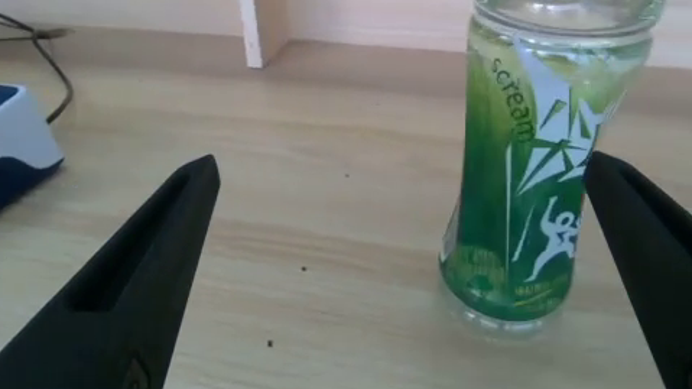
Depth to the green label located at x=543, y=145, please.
17.6 cm
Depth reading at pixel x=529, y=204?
19.7 cm
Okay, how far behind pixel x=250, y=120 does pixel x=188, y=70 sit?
10.7 cm
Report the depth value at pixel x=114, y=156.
41.3 cm
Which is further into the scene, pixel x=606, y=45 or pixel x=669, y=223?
pixel x=606, y=45
